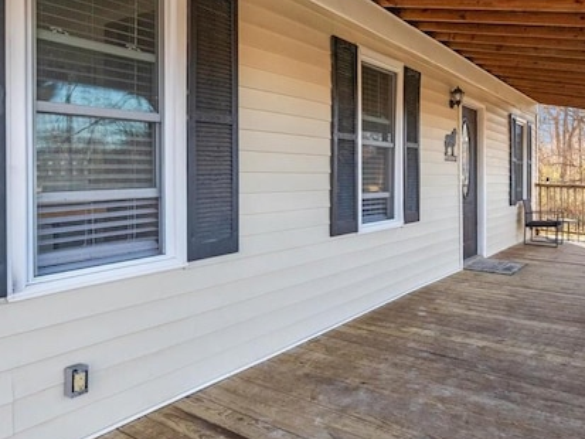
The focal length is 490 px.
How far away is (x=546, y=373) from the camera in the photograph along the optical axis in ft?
9.60

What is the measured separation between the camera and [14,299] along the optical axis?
2133mm

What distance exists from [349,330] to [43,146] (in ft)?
8.38

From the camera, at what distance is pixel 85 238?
244cm

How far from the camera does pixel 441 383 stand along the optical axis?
9.31ft

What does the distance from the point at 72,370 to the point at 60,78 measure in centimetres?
132

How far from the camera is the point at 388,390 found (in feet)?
9.11

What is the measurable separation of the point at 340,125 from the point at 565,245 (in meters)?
6.06

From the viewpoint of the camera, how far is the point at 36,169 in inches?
86.8

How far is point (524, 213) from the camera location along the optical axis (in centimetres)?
848

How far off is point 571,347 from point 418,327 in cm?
111

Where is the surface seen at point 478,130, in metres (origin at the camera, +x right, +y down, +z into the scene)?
(2.66, -1.27, 6.67)

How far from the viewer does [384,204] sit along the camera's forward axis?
15.4ft

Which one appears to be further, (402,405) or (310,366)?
(310,366)

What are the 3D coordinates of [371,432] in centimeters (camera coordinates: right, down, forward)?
(39, 102, 235)

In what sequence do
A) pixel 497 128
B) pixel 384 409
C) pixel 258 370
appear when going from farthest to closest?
pixel 497 128, pixel 258 370, pixel 384 409

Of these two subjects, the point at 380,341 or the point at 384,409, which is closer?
the point at 384,409

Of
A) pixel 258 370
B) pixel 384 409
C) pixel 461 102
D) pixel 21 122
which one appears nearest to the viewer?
pixel 21 122

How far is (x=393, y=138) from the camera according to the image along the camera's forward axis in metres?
4.64

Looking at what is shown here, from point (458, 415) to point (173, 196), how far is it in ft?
6.19

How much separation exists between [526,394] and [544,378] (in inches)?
11.1

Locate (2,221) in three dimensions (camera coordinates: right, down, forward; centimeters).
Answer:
(-114, 0, 206)
